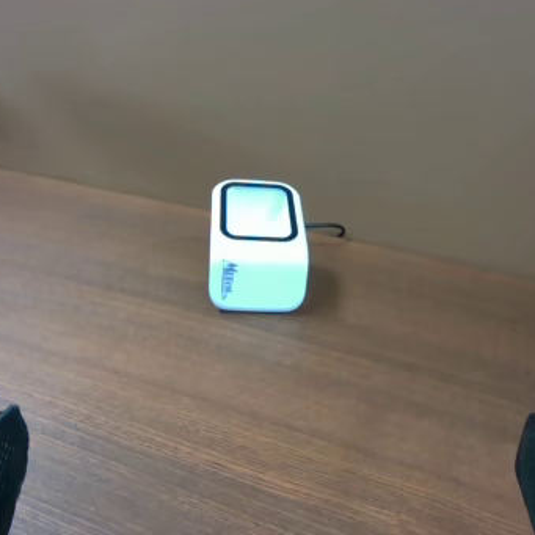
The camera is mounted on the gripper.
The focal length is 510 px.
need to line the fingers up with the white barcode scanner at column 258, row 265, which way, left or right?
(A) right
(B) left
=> B
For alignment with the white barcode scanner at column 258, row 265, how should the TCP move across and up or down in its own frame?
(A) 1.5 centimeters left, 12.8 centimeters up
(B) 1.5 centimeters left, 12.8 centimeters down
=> B
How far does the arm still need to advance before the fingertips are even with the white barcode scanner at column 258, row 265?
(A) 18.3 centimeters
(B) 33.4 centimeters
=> B
